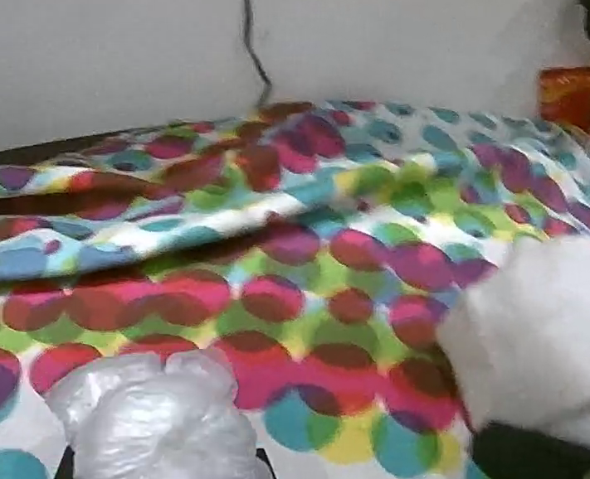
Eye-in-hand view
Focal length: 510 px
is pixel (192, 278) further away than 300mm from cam no
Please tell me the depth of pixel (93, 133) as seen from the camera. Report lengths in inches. 11.3
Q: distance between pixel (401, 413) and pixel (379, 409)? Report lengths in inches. 0.3
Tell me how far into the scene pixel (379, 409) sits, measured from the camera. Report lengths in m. 0.159
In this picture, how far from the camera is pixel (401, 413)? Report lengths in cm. 15.9
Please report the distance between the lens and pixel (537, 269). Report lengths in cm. 14.1
